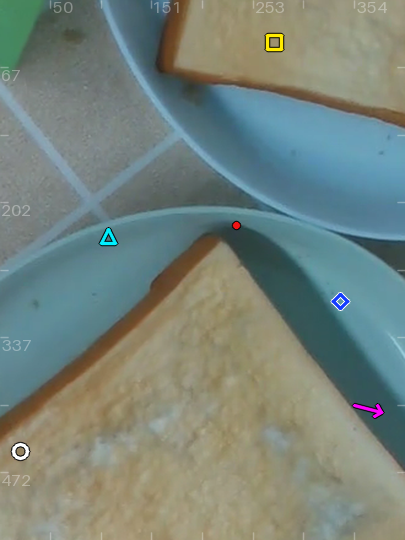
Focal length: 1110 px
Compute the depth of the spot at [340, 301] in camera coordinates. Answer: 0.341 meters
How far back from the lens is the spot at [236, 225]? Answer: 0.321 meters
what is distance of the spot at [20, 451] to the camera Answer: 0.297 meters
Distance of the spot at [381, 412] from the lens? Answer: 0.350 meters
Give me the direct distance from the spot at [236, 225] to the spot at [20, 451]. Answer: 0.088 meters
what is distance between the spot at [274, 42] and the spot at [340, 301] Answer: 0.083 meters
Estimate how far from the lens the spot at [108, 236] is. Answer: 0.309 meters
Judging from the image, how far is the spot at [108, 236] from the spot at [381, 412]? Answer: 0.108 meters
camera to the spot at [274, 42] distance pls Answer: 0.308 meters
